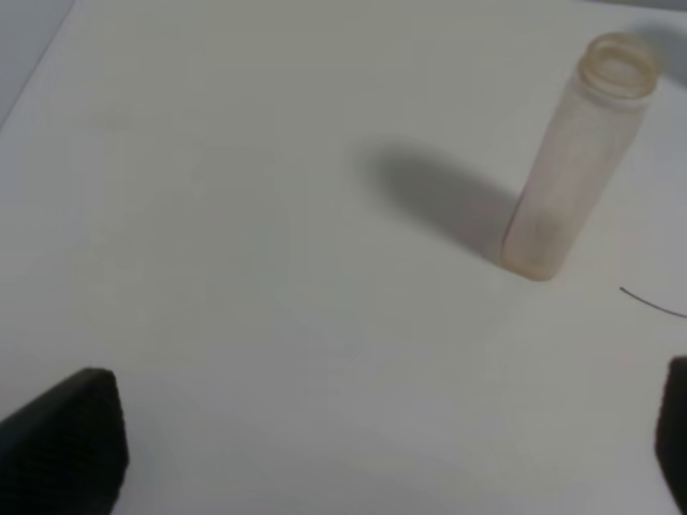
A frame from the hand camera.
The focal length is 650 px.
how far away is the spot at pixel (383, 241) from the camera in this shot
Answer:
Its depth is about 17.1 in.
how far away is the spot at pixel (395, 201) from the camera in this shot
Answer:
Its depth is about 17.7 in.
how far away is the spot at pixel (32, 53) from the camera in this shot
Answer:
Its depth is about 19.8 in.
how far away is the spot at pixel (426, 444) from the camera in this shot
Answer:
Its depth is about 14.4 in.
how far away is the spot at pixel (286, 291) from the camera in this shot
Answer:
Its depth is about 16.3 in.
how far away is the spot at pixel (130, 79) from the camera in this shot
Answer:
Its depth is about 19.7 in.
